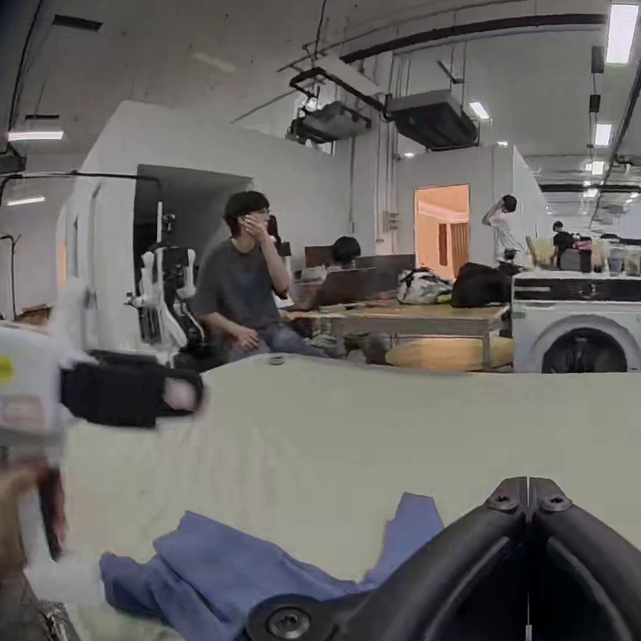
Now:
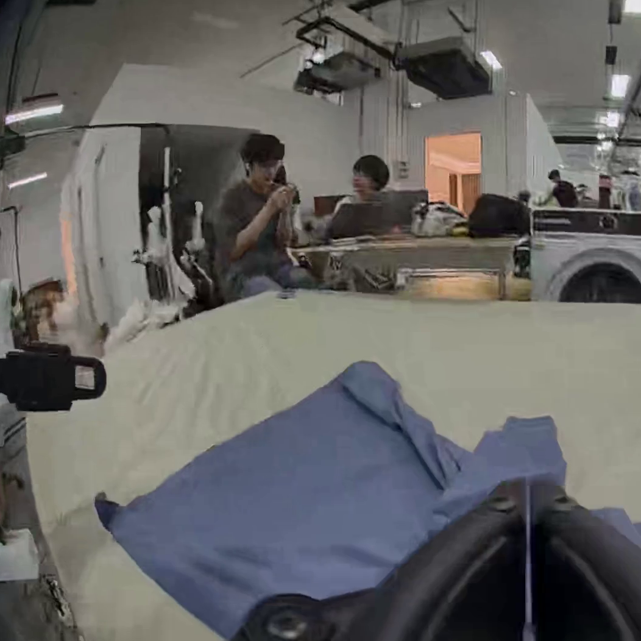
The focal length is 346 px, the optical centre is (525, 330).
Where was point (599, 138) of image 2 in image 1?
[585, 185]
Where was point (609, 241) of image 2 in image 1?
[588, 307]
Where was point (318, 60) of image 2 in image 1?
[311, 109]
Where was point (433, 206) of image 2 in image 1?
[419, 274]
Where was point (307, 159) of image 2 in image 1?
[298, 209]
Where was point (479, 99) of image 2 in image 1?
[467, 150]
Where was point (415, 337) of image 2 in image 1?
[399, 418]
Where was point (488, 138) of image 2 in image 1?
[476, 188]
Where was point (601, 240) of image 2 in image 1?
[581, 307]
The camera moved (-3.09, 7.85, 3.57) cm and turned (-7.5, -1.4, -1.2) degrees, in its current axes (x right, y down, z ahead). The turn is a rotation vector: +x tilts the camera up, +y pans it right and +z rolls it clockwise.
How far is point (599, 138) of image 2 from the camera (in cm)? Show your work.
Match in image 1: (585, 185)
Lens distortion: too large to triangulate
Depth ~ 709.3 cm
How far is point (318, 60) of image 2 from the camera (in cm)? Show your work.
Match in image 1: (311, 109)
Lens distortion: too large to triangulate
Depth ~ 363.5 cm
